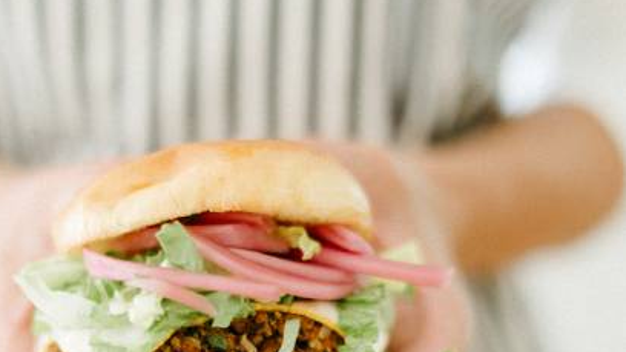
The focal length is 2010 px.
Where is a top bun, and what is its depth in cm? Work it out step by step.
Pixel: (215, 189)
Edge pixels: (62, 211), (353, 177)
Span in the image = √((353 − 62)² + (211 − 177)²) = 293 px
Actual span ≈ 9.9 cm
Depth = focal length × actual span ÷ span in the image = 2010 × 9.9 ÷ 293 = 67.9 cm
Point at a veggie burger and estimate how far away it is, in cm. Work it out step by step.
Pixel: (223, 309)
Edge pixels: (36, 312), (447, 278)
Span in the image = √((447 − 36)² + (312 − 278)²) = 412 px
Actual span ≈ 14.0 cm
Depth = focal length × actual span ÷ span in the image = 2010 × 14.0 ÷ 412 = 68.3 cm
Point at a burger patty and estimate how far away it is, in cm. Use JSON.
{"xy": [241, 348], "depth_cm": 68.4}
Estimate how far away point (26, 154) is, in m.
0.902
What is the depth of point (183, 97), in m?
0.850
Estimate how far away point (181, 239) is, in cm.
66.6
